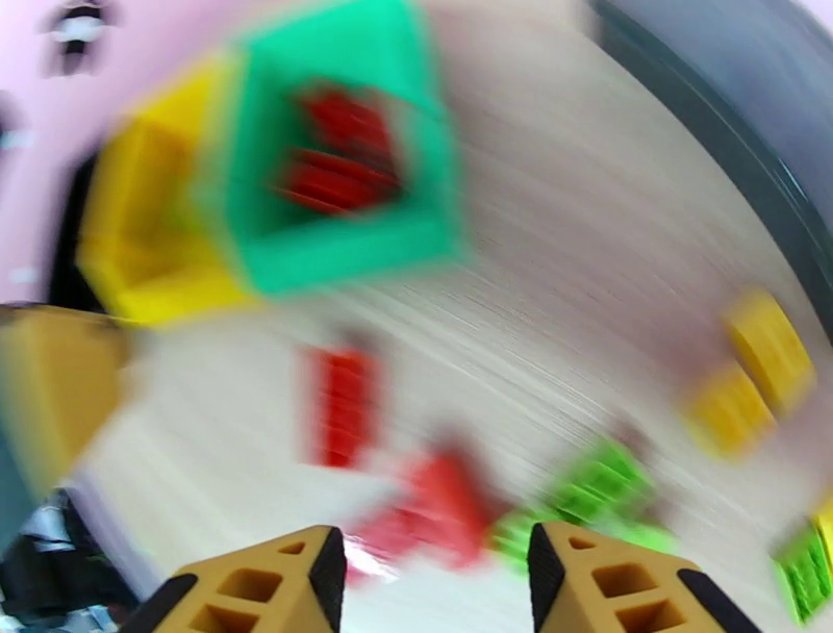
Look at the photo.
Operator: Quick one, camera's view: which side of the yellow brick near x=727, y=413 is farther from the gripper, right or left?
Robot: right
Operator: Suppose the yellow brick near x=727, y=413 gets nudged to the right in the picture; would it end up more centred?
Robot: no
